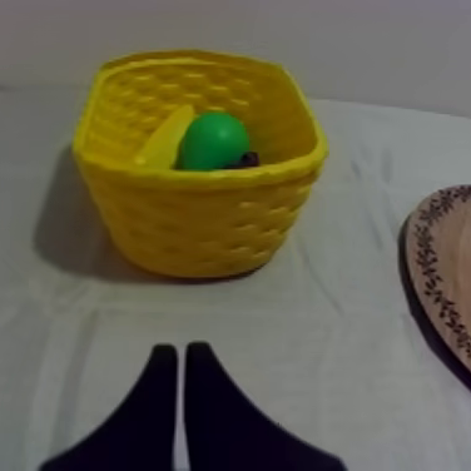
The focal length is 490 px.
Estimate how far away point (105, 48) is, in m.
0.635
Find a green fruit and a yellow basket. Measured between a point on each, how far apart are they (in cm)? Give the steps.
Green fruit: pixel (217, 143), depth ≈ 43.1 cm
Yellow basket: pixel (199, 223), depth ≈ 32.4 cm
Difference across the image ≈ 7.9 cm
Depth difference = 43.1 − 32.4 = 10.7 cm
Straight-line distance = √(difference across the image² + depth difference²) = √(7.9² + 10.7²) = 13.3 cm
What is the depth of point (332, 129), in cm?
57.7
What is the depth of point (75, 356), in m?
0.328
